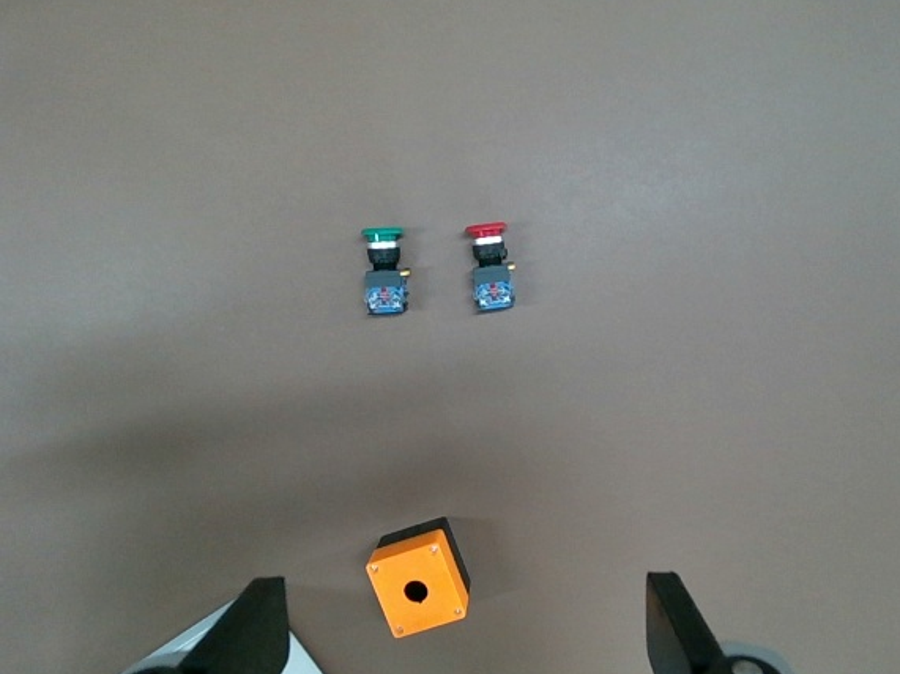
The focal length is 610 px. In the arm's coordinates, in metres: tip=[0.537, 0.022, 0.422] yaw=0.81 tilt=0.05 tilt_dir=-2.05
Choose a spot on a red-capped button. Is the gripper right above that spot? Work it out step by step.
Red-capped button: pixel (489, 266)
Going straight down, the gripper lands at: (515, 366)
Gap right in the image ≈ -0.021 m
Gap up in the image ≈ 0.095 m
Image right, in the arm's axes = (cos(yaw), sin(yaw)) = (cos(0.81), sin(0.81)) = (0.689, 0.724)
Image up, in the arm's axes = (-sin(yaw), cos(yaw)) = (-0.724, 0.689)
Move = gap right · image right + gap up · image up = -0.021 · (0.689, 0.724) + 0.095 · (-0.724, 0.689) = (-0.083, 0.050) m
Goal = tip + move = (0.537, 0.022) + (-0.083, 0.050) = (0.454, 0.072) m
Distance to move = √((-0.083)² + 0.050²) = 0.097 m
Lined up (within 0.02 m)? 0.097 ≥ 0.02, so no
